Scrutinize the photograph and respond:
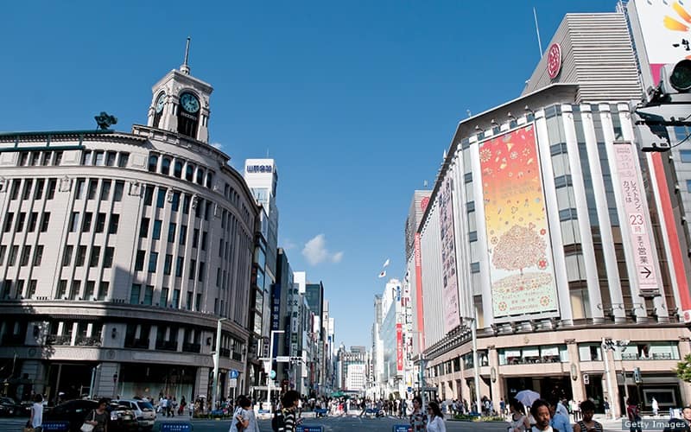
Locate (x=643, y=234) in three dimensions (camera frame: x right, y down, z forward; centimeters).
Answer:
(2723, 169, 4469)

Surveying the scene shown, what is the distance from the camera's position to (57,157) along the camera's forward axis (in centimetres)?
4931

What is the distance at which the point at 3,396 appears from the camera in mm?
37781

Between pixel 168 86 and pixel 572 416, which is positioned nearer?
pixel 572 416

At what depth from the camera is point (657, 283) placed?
43438 mm

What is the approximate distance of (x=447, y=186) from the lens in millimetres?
64250

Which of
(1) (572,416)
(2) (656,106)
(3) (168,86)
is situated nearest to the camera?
(2) (656,106)

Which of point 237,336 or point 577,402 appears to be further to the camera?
point 237,336

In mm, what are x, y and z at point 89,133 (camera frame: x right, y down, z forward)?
(-25578, -8238, 48906)

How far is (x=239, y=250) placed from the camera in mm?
63031

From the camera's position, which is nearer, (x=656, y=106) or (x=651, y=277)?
(x=656, y=106)

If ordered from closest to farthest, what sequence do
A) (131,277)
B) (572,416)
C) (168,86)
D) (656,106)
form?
(656,106)
(572,416)
(131,277)
(168,86)

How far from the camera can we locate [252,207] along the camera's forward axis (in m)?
71.5

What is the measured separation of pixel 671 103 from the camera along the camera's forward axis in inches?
281

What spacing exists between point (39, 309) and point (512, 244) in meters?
45.2

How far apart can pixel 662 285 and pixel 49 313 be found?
54651 millimetres

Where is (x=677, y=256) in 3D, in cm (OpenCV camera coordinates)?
(2935, 355, 4328)

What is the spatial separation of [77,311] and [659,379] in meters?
51.3

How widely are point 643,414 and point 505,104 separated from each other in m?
32.3

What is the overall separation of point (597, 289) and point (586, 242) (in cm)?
434

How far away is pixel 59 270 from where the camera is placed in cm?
4522

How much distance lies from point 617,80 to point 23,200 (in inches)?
2385

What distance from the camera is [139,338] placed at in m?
45.2
